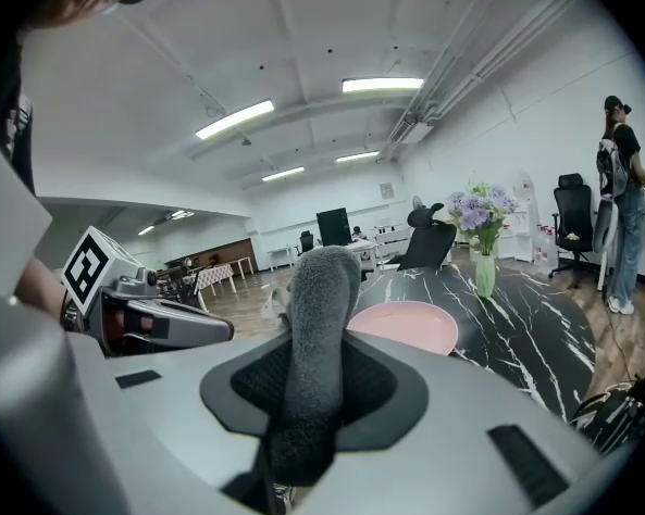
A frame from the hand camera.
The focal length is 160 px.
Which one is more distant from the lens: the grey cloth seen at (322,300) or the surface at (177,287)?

surface at (177,287)

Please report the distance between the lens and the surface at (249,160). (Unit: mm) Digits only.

3934

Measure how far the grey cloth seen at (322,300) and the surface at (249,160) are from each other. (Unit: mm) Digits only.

5150

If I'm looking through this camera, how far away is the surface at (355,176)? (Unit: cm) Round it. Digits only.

535

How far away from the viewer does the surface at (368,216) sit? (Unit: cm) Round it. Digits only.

551

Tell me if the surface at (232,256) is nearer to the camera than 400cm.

no

